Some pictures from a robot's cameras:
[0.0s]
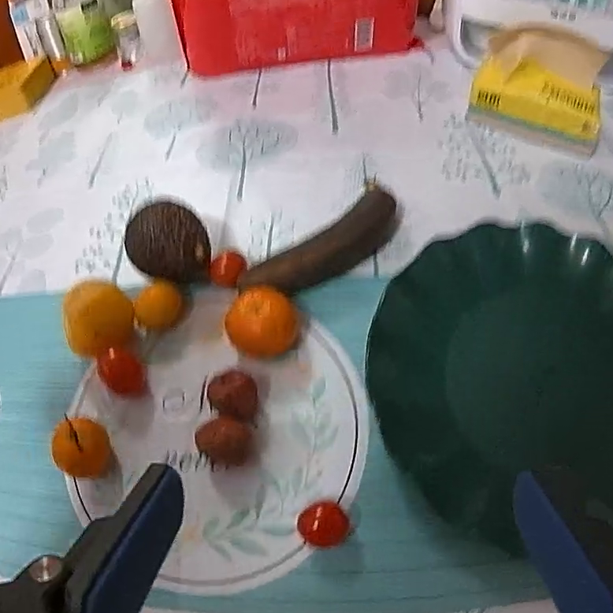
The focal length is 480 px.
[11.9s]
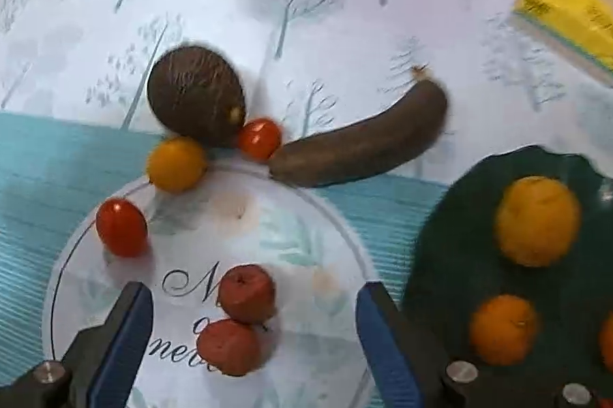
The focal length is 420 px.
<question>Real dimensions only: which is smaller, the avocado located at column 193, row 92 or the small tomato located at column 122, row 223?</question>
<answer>The small tomato.</answer>
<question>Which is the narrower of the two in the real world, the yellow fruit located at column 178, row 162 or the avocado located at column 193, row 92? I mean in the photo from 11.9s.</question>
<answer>The yellow fruit.</answer>
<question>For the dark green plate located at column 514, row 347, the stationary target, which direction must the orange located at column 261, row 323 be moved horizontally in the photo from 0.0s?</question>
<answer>Right.</answer>
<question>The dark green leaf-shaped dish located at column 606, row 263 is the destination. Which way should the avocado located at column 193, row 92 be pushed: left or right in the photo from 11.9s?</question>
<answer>Right.</answer>
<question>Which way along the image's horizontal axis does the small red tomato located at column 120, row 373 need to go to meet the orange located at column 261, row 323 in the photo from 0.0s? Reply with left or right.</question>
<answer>Right.</answer>
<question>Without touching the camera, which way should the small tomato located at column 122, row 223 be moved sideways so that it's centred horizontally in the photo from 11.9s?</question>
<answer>Right.</answer>
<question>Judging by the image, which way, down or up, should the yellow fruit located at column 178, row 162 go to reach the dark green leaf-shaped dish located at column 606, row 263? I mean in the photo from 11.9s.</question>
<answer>Down.</answer>
